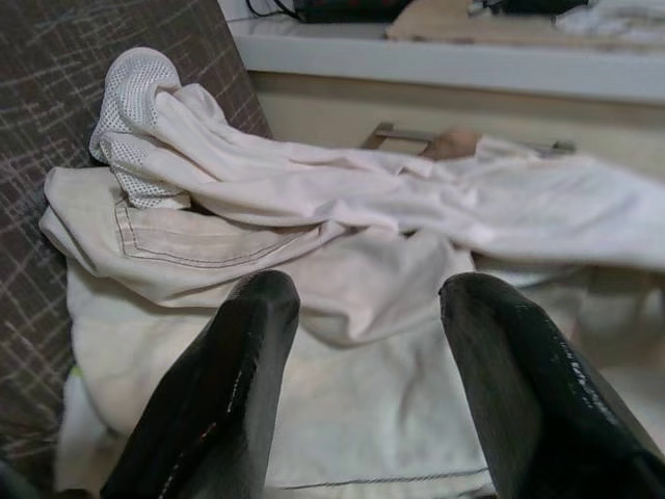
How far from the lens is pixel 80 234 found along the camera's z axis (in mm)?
234

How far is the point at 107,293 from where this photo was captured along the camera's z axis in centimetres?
25.8

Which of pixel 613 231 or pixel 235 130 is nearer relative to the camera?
pixel 613 231

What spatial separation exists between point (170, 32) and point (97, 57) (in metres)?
0.09

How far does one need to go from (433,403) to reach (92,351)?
0.21 metres

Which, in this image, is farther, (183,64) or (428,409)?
(183,64)

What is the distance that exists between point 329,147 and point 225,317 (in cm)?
46.7

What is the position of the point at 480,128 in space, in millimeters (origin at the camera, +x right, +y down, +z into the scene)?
(156, -133, 453)

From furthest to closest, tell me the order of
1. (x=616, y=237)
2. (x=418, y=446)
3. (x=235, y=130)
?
(x=235, y=130), (x=616, y=237), (x=418, y=446)

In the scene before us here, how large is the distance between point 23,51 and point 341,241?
232 millimetres

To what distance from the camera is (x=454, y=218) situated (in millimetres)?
294

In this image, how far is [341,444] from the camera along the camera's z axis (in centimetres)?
22.1

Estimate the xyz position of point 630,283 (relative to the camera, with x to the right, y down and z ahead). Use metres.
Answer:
(0.210, 0.023, 0.299)

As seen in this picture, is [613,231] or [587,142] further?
[587,142]

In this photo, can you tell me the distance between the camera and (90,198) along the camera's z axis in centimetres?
25.0

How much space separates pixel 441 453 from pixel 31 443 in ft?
0.76

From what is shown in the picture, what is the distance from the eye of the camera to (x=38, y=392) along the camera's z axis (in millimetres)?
241

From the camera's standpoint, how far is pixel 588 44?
0.44 meters

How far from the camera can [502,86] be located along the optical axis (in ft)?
1.36

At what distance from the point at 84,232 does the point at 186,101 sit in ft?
0.46

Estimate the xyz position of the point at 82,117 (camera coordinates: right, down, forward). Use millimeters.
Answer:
(-175, -91, 286)

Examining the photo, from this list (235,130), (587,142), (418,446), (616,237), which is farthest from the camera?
(587,142)

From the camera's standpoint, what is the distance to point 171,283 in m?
0.24
